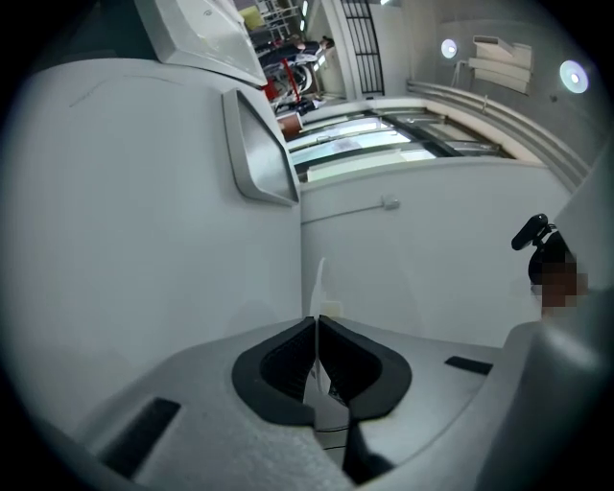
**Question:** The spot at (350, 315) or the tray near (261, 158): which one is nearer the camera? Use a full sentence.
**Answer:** In the comparison between the spot at (350, 315) and the tray near (261, 158), the closer to the camera is the tray near (261, 158).

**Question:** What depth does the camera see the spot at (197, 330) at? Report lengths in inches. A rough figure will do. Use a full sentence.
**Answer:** The spot at (197, 330) sits 5 inches from the camera.

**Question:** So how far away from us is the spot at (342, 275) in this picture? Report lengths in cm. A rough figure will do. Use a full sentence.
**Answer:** From where the picture was taken, the spot at (342, 275) is about 65 centimetres away.

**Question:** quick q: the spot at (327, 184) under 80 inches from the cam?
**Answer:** Yes

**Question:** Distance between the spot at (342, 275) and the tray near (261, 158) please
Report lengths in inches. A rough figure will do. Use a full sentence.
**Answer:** A string stretched from the spot at (342, 275) to the tray near (261, 158) would measure 22 inches.

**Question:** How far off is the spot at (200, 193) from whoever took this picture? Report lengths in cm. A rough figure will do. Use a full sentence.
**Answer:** From the viewpoint of this photo, the spot at (200, 193) is 16 centimetres away.

